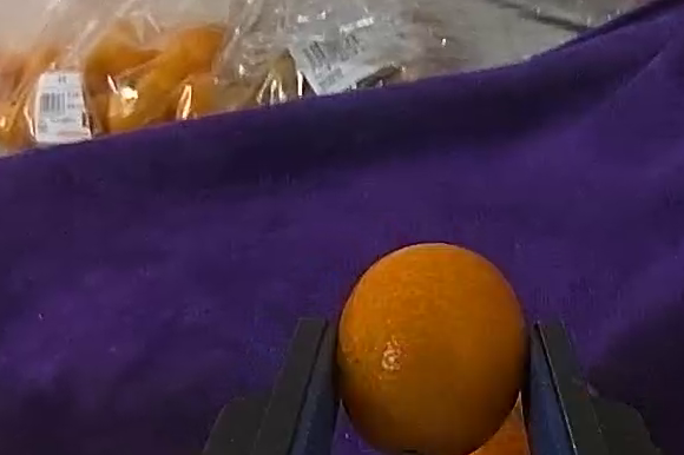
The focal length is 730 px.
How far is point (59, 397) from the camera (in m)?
0.216
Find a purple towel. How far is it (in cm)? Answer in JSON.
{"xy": [650, 180], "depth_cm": 21.6}
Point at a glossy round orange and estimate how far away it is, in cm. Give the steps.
Location: (433, 341)
Edge pixels: (338, 346), (525, 359)
Size in pixels = √((525 - 338)² + (359 - 346)²) = 187 px
True size ≈ 2.9 cm
Distance from the camera = focal length · true size / size in pixels = 730 · 2.9 / 187 = 11.3 cm
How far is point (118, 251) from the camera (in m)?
0.271
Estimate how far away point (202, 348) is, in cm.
22.6
